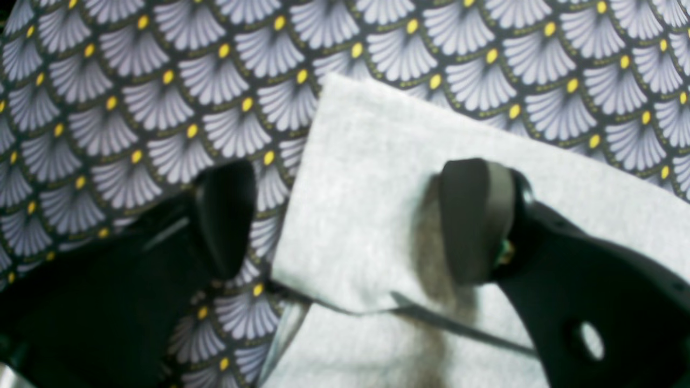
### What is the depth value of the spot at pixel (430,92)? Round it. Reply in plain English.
Somewhere near 5 inches.

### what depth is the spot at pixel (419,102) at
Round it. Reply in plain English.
Somewhere near 5 inches.

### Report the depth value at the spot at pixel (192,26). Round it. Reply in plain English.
It's roughly 5 inches from the lens.

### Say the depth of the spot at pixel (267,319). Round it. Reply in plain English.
5 inches from the camera.

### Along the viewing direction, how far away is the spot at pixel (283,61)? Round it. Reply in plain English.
The camera is 5 inches from the spot at pixel (283,61).

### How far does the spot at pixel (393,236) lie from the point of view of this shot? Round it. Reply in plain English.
5 inches or so.

